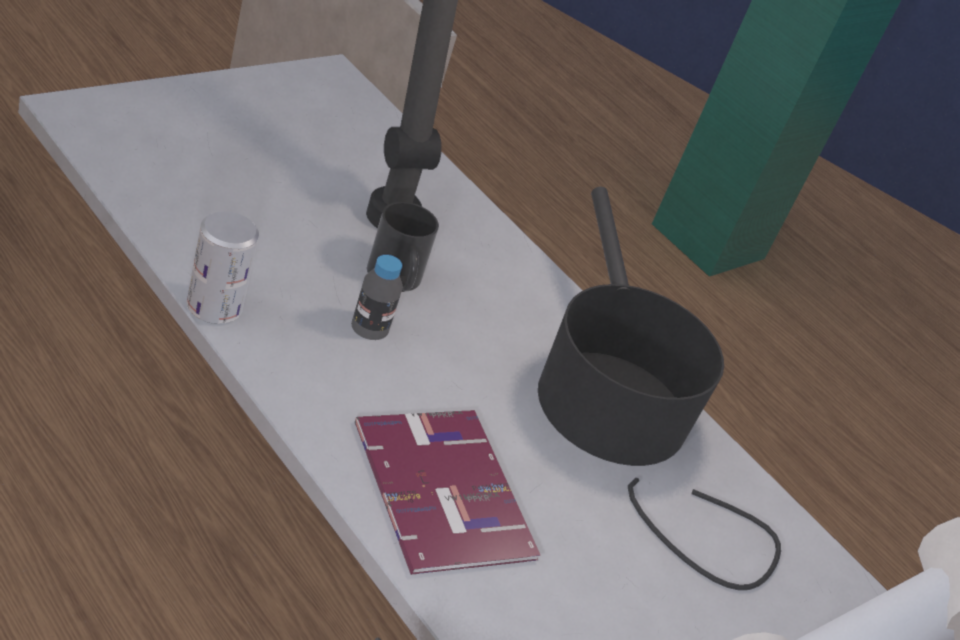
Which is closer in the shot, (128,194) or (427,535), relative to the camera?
(427,535)

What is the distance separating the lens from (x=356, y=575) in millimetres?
2223

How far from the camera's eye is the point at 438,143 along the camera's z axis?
172.4cm

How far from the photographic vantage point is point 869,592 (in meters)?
1.524

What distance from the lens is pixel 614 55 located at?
12.954 ft

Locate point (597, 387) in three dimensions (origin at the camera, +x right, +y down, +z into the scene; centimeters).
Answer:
(13.4, 7.7, 151.4)

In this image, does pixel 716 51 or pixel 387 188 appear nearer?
pixel 387 188

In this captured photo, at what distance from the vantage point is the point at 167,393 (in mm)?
2416

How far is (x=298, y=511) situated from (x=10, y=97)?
1288 millimetres

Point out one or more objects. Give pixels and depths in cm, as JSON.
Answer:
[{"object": "bottle", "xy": [378, 299], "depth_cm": 157.3}]

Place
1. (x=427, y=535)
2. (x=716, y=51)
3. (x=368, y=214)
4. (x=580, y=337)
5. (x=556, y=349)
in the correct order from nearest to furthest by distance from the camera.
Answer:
(x=427, y=535), (x=556, y=349), (x=580, y=337), (x=368, y=214), (x=716, y=51)

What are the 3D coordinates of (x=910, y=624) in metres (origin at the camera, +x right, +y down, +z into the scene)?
(0.353, 0.250, 1.091)

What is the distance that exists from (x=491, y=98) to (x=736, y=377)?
1.092 m

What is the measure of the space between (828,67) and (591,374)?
1.613m

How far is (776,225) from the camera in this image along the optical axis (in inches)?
127.28

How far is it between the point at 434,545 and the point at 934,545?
1.651ft

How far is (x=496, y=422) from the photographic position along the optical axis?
1565mm

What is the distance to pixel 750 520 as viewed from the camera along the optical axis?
155.8 centimetres
